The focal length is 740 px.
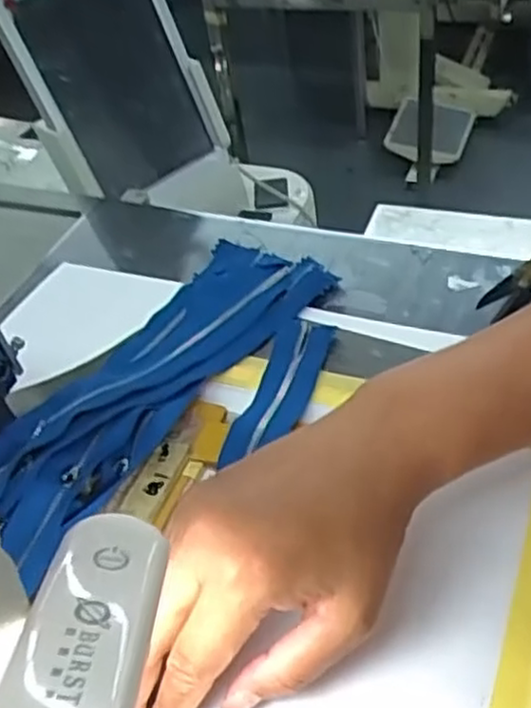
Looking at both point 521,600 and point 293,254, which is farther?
point 293,254

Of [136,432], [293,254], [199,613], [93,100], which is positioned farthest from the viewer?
[93,100]

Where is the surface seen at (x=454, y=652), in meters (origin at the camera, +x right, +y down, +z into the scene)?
(0.082, 0.129, 0.301)

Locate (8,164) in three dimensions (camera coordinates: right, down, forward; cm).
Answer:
(-29.8, -21.6, 93.5)

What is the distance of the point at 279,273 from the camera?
0.49 metres

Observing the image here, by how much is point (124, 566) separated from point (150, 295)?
325mm

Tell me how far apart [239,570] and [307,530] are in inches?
1.13

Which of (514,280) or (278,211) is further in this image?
(278,211)

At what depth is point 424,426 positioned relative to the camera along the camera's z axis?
11.52 inches

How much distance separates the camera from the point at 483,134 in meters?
2.12

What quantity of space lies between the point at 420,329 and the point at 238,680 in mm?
242

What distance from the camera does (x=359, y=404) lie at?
0.30m

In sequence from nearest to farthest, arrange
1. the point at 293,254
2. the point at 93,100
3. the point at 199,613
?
the point at 199,613
the point at 293,254
the point at 93,100

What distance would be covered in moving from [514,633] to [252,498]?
0.439 feet

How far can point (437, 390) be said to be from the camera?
30.3 cm

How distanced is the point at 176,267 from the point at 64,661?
45.8cm

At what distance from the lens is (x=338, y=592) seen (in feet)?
0.86

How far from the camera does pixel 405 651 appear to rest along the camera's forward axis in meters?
0.30

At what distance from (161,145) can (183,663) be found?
564 millimetres

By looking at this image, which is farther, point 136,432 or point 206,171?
point 206,171

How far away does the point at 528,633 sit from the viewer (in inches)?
11.75

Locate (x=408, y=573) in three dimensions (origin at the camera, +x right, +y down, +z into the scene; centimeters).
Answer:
(6.7, 10.3, 33.1)

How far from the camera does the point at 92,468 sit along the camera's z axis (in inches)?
14.75
